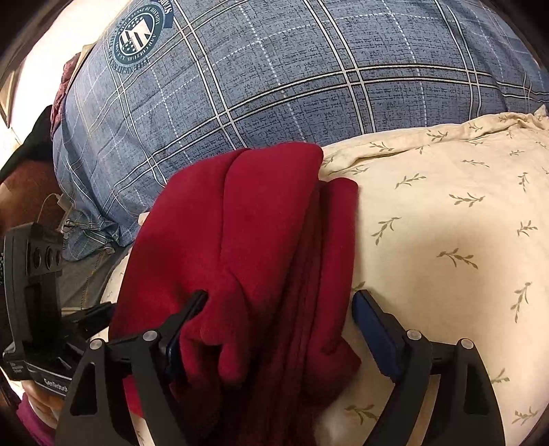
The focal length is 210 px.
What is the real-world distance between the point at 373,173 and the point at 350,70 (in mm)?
120

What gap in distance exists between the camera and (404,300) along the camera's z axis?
9.6cm

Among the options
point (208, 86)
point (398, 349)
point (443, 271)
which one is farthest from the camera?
point (208, 86)

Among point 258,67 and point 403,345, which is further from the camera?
point 258,67

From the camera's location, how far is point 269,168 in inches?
5.26

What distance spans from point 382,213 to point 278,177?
78 mm

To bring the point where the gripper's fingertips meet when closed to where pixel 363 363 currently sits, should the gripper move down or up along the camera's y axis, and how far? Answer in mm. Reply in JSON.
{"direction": "down", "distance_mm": 31}

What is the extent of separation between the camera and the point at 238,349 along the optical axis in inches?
2.76

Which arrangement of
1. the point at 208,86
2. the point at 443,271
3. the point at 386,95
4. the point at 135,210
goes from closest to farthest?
the point at 443,271 < the point at 386,95 < the point at 208,86 < the point at 135,210

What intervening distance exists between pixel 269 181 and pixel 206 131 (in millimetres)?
175

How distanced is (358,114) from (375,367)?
0.235 m

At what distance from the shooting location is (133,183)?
0.308 m

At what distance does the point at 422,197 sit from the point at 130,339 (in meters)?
0.192

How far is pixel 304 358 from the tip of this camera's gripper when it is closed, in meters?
0.049

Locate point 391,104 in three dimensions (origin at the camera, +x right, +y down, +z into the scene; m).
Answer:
(0.126, -0.145, 0.176)

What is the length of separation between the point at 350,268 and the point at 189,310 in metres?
0.090

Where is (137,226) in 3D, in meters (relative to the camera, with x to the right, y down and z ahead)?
(-0.324, -0.018, 0.405)

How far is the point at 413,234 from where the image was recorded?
11.5cm

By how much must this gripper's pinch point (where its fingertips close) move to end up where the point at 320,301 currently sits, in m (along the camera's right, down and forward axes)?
(0.021, -0.002, -0.026)

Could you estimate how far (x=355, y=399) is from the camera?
7.7 centimetres

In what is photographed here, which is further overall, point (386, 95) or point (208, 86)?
point (208, 86)

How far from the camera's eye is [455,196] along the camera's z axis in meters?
0.109

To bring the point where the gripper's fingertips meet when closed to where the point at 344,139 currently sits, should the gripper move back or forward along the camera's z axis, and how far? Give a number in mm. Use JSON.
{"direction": "forward", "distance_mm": 95}

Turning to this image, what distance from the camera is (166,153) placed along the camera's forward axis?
0.265 metres

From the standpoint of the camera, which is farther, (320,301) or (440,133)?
(440,133)

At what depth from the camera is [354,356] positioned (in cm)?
8.8

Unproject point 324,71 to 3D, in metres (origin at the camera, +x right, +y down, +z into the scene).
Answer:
(0.048, -0.174, 0.170)
